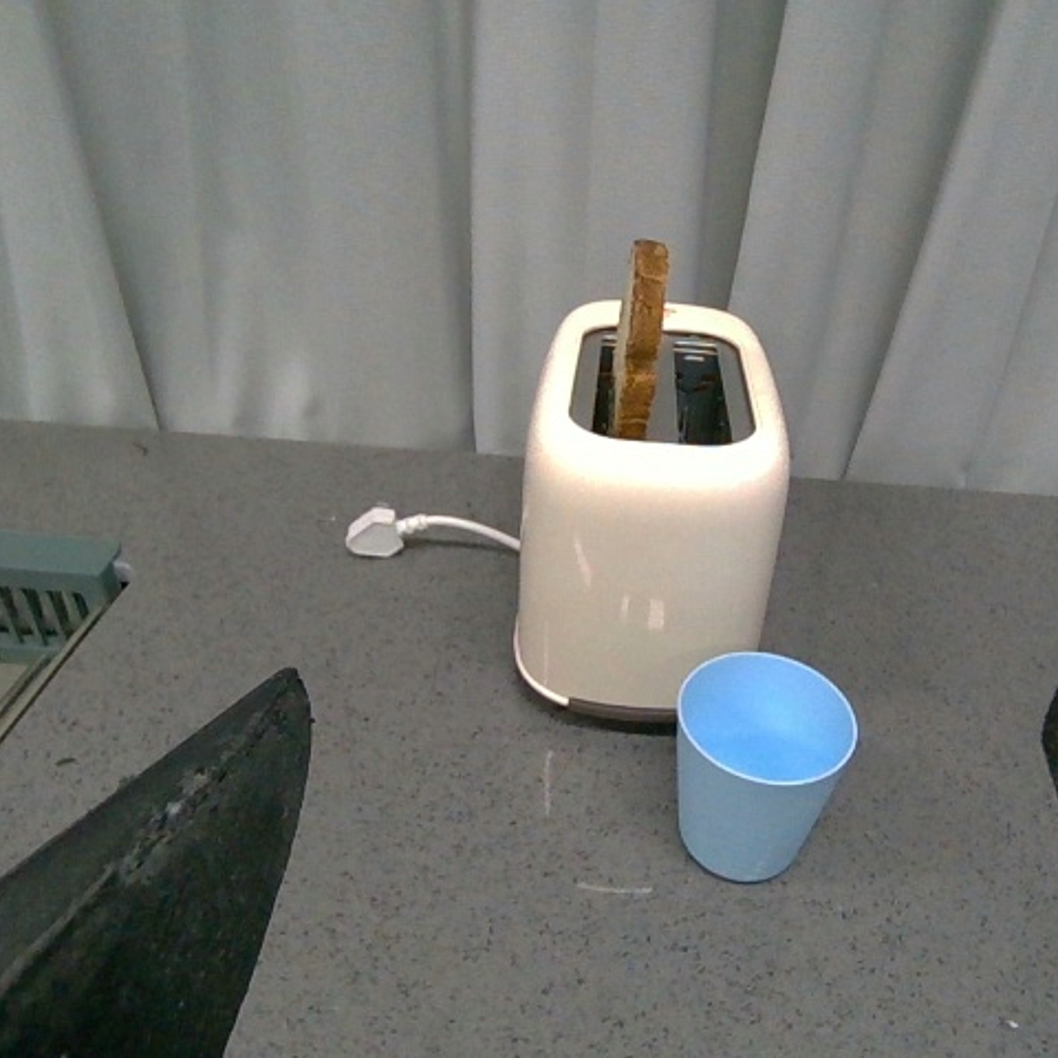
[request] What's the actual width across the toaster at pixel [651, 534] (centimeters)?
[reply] about 12.3 centimetres
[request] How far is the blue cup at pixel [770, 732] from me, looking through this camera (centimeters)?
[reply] about 42.7 centimetres
